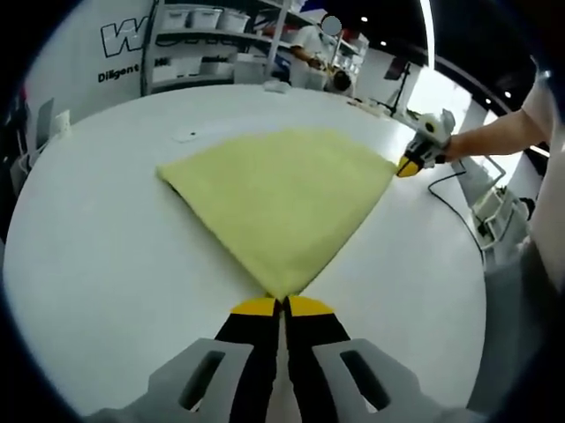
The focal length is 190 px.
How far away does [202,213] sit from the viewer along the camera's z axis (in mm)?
160

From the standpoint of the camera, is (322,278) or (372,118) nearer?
(322,278)

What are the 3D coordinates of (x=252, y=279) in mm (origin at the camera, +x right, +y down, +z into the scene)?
(-25, 52, 135)

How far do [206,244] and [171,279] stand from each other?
4.3 centimetres

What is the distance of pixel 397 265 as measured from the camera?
176 mm

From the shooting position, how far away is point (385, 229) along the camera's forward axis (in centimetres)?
21.4

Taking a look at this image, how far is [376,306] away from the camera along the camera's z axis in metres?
0.137

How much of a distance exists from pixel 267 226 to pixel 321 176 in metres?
0.117

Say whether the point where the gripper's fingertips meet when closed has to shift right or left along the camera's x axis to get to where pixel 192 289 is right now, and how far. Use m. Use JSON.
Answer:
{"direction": "left", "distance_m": 0.066}

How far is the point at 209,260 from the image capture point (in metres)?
0.138

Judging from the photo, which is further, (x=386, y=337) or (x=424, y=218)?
(x=424, y=218)

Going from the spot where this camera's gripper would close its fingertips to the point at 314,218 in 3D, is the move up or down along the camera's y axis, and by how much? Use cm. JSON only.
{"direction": "up", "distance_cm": 4.3}

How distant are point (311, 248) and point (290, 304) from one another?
75 millimetres

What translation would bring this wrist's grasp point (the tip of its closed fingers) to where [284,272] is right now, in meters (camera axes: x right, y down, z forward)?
(0.001, -0.004, 0.014)

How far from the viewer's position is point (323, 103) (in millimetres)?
816

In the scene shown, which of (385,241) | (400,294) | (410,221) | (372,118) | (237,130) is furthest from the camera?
(372,118)

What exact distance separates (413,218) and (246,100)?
1.892ft

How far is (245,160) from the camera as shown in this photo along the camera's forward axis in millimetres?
230

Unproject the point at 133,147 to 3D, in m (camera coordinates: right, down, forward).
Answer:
(-0.260, -0.109, 0.227)

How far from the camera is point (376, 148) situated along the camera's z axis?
456mm

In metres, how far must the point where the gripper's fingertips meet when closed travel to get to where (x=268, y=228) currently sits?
0.054

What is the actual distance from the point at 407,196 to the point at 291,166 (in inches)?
8.99

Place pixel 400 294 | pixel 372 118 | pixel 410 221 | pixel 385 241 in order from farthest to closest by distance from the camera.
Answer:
pixel 372 118, pixel 410 221, pixel 385 241, pixel 400 294

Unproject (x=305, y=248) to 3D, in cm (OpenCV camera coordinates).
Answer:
(1.7, 3.2, 15.9)

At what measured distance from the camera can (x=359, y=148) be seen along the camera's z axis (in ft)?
1.212

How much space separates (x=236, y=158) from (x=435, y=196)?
1.462ft

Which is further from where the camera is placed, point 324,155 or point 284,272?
point 324,155
